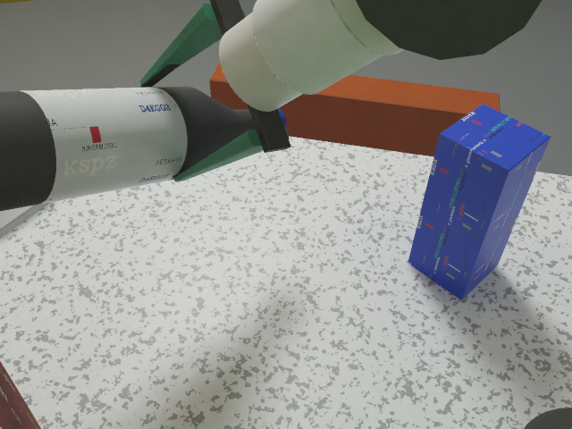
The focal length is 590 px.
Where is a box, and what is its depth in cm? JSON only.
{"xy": [475, 197], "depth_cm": 53.2}
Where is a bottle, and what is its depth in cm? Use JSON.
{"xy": [105, 139], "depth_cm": 39.8}
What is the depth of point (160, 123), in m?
0.435
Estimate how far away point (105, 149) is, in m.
0.398
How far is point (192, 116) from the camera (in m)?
0.460
